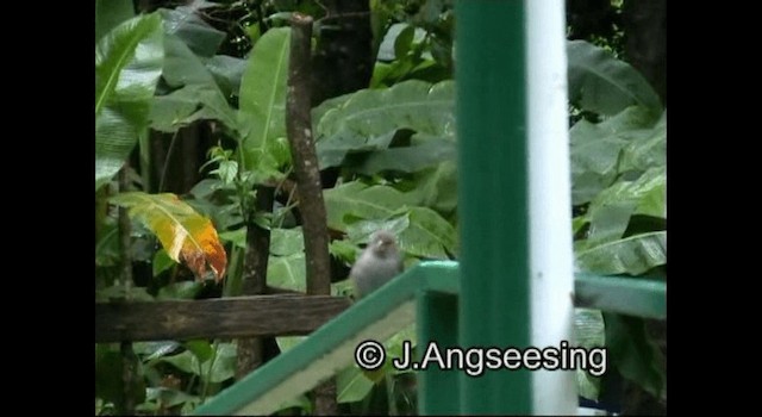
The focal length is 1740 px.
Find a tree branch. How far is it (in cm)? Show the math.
Location: (307, 159)
Edges: (295, 13), (319, 292)
Apparent size = √((319 − 295)² + (292 − 13)²) = 280 px
Actual size ≈ 53.0 cm
Depth = focal length × actual size / apparent size = 1740 × 53.0 / 280 = 329.4 cm
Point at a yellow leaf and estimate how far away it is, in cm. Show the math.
Location: (179, 230)
Edges: (129, 192), (225, 267)
Apparent size = √((225 − 129)² + (267 − 192)²) = 122 px
Actual size ≈ 22.5 cm
Depth = focal length × actual size / apparent size = 1740 × 22.5 / 122 = 320.9 cm
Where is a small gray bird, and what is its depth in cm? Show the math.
Location: (376, 263)
Edges: (355, 298), (393, 235)
Apparent size = √((393 − 355)² + (298 − 235)²) = 74 px
Actual size ≈ 12.9 cm
Depth = focal length × actual size / apparent size = 1740 × 12.9 / 74 = 303.3 cm
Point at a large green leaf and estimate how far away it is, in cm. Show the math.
Location: (124, 89)
Edges: (99, 187), (141, 16)
Apparent size = √((141 − 99)² + (187 − 16)²) = 176 px
Actual size ≈ 32.3 cm
Depth = focal length × actual size / apparent size = 1740 × 32.3 / 176 = 319.3 cm
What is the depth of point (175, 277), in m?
3.402
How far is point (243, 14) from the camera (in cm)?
370.6
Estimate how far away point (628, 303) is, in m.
1.957
